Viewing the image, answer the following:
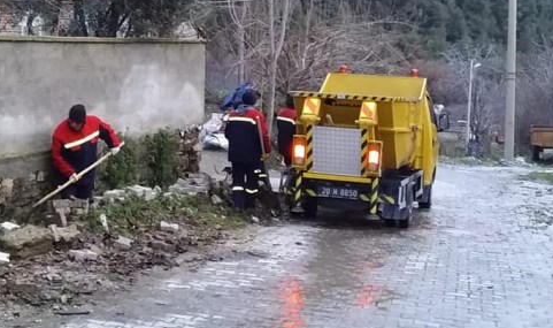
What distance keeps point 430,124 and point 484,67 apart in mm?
48284

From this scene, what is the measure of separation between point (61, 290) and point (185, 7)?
271 inches

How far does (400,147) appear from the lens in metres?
12.9

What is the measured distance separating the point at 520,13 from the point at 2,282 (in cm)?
6340

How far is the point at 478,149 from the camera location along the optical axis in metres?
48.3

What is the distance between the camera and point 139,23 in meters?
13.3

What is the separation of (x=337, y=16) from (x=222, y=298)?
72.0ft

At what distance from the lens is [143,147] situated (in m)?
12.7

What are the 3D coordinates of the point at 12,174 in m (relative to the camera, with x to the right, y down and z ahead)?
(-3.01, 0.12, 9.80)

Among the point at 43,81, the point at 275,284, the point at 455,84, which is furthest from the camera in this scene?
the point at 455,84

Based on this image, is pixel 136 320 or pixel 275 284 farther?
pixel 275 284

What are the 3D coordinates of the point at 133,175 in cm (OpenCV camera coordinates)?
(-200, 16, 1217)

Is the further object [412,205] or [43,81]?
[412,205]

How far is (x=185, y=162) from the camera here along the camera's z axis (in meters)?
13.9

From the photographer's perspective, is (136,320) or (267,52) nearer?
(136,320)

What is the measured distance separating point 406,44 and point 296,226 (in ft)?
102

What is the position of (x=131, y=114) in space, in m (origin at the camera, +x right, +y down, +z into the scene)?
(-2.07, -0.71, 12.37)

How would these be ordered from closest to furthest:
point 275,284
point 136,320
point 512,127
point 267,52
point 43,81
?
point 136,320 < point 275,284 < point 43,81 < point 267,52 < point 512,127

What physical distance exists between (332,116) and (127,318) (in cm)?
657

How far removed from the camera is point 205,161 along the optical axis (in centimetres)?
1987

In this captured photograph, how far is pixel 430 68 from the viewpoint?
5527cm

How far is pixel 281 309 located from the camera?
25.2 ft

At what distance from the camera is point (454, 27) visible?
60711mm
